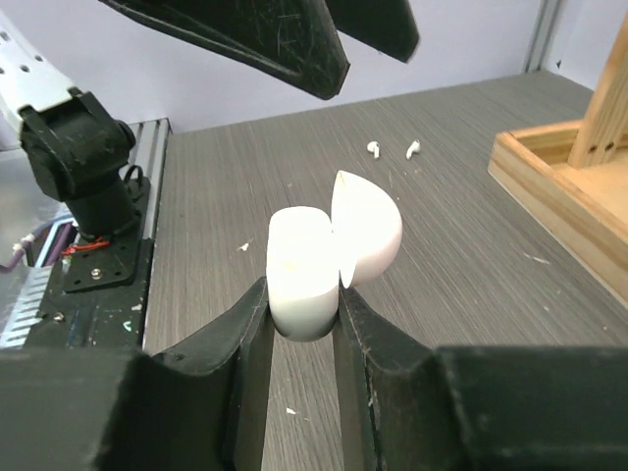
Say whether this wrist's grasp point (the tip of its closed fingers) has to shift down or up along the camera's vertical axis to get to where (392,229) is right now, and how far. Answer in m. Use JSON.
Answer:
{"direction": "up", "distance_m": 0.021}

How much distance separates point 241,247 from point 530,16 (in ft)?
2.299

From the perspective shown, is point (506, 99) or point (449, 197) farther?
point (506, 99)

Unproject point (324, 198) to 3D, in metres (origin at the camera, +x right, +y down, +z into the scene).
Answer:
(0.019, -0.050, 0.468)

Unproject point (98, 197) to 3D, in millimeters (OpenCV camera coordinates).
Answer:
(-219, -44, 398)

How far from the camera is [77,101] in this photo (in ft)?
1.163

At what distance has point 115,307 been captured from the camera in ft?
1.196

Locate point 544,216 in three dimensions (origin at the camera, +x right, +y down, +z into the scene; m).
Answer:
(0.242, -0.024, 0.393)

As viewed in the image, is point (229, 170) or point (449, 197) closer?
point (449, 197)

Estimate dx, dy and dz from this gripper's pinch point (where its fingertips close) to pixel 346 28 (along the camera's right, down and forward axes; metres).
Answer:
(0.021, -0.125, 0.044)

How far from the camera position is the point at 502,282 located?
349 mm

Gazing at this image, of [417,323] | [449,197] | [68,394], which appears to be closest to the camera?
[68,394]

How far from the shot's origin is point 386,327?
0.095 m

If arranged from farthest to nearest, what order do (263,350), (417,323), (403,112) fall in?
(403,112) > (417,323) > (263,350)

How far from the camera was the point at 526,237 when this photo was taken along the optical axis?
388mm

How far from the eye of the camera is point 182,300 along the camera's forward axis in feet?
1.202

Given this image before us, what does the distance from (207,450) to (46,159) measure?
373 mm

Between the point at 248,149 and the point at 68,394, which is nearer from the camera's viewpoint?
the point at 68,394

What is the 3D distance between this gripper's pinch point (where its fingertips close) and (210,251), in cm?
28.4

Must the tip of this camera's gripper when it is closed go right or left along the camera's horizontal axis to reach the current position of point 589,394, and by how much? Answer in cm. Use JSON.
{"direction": "right", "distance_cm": 2.5}

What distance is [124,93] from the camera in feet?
2.129

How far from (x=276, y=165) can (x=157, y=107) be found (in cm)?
29.2

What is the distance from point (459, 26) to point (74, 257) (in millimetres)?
717

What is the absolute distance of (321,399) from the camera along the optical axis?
28.2cm

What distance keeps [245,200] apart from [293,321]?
389mm

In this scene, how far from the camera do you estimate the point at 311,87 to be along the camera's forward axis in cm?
12.0

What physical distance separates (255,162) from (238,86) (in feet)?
0.679
